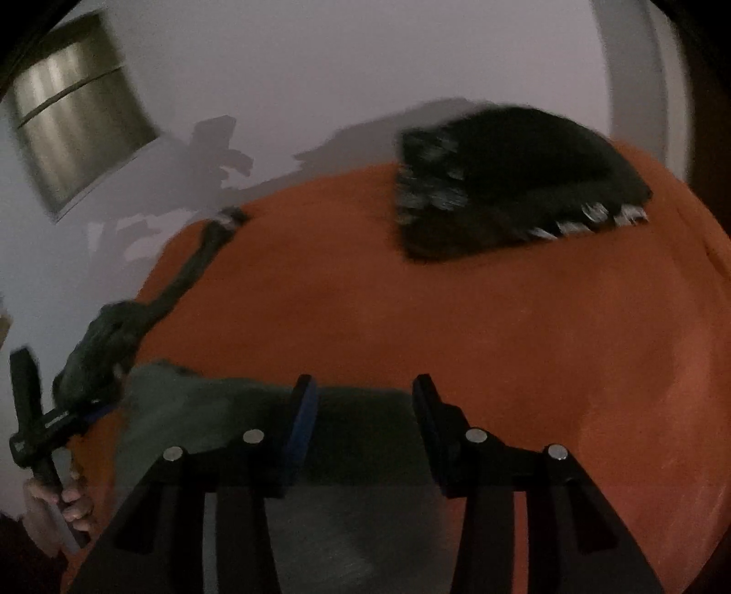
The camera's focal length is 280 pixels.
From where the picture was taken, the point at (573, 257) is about 25.5 cm away.
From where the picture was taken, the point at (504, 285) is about 26.6 cm away.
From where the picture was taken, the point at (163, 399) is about 22.5 cm away.
